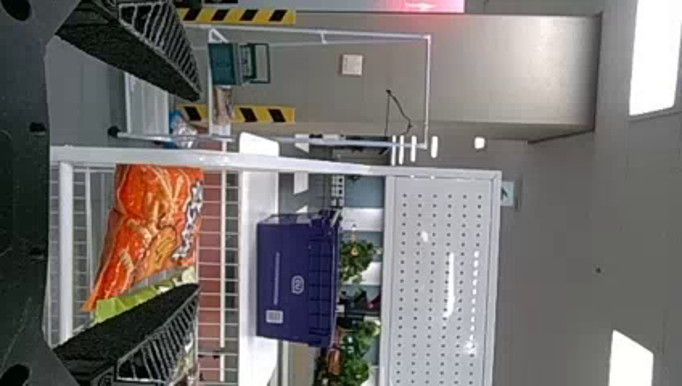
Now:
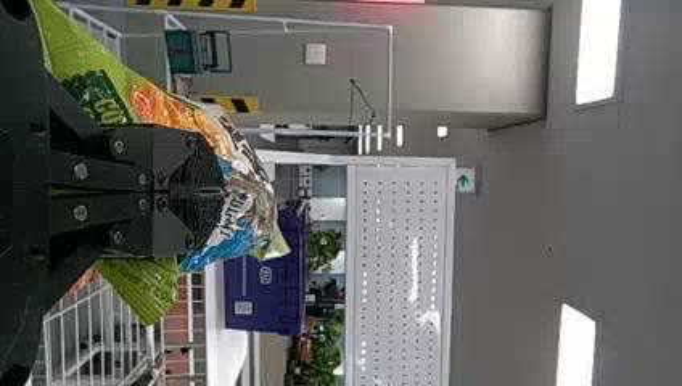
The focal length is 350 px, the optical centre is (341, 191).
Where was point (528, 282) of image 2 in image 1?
[573, 304]
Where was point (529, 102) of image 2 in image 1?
[577, 113]
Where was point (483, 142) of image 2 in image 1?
[523, 154]
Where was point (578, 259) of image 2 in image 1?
[631, 283]
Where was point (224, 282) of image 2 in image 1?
[256, 289]
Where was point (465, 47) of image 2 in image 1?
[506, 56]
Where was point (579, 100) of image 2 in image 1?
[633, 111]
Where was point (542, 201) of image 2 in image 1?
[590, 218]
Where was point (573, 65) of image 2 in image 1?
[626, 73]
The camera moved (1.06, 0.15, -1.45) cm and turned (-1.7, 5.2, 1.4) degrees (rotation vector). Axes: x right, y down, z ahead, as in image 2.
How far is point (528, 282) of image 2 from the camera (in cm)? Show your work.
Match in image 1: (573, 304)
Lens distortion: small
Corrected for the turn = (573, 304) rotated by (1.7, -5.2, -1.4) degrees = (530, 282)
Shift in x = 530 − 528 = 2 px, too small to triangulate
Depth ≈ 247.0 cm
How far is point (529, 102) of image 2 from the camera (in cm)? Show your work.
Match in image 1: (577, 113)
Lens distortion: small
Corrected for the turn = (577, 113) rotated by (1.7, -5.2, -1.4) degrees = (533, 101)
Shift in x = 533 − 529 = 4 px, too small to triangulate
Depth ≈ 229.2 cm
